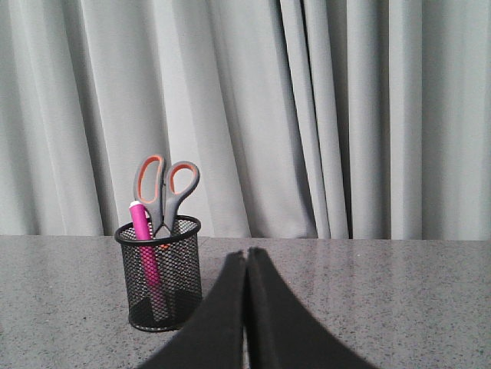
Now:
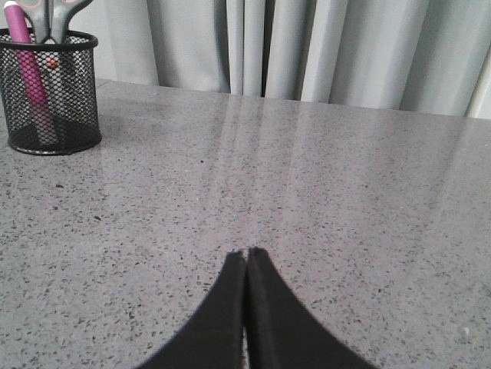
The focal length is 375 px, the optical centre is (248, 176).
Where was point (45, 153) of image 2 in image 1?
[159, 329]
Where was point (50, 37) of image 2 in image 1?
[163, 224]
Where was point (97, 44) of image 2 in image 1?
[199, 227]
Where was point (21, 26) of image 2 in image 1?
[142, 220]
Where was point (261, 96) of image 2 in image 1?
[349, 238]
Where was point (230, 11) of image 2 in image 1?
[309, 168]
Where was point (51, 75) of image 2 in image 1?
[165, 259]
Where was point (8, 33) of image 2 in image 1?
[132, 226]
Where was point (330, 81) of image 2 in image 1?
[419, 216]
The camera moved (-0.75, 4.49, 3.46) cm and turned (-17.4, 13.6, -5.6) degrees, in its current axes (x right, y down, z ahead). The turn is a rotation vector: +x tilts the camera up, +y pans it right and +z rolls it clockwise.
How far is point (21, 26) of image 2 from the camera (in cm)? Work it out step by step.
Same point in image 1: (142, 220)
Lens distortion: small
Without the rotation = (142, 220) rotated by (17.4, -13.6, 5.6) degrees = (35, 86)
Disparity in y = 86 - 26 = 60 px
Pixels from centre = 86 - 176 = -90 px
Depth = (focal length · move down - pixels from centre · move ahead) / disparity = (375 · 4.49 - (-90) · 3.46) / 60 = (1683.75 - (-311.4)) / 60 = 1995.15 / 60 = 33.3 cm
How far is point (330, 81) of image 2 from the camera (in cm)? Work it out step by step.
Same point in image 1: (419, 216)
Lens distortion: small
Without the rotation = (419, 216) rotated by (17.4, -13.6, 5.6) degrees = (322, 113)
Disparity in y = 113 - 81 = 32 px
Pixels from centre = 113 - 176 = -63 px
Depth = (focal length · move down - pixels from centre · move ahead) / disparity = (375 · 4.49 - (-63) · 3.46) / 32 = (1683.75 - (-217.98)) / 32 = 1901.73 / 32 = 59.4 cm
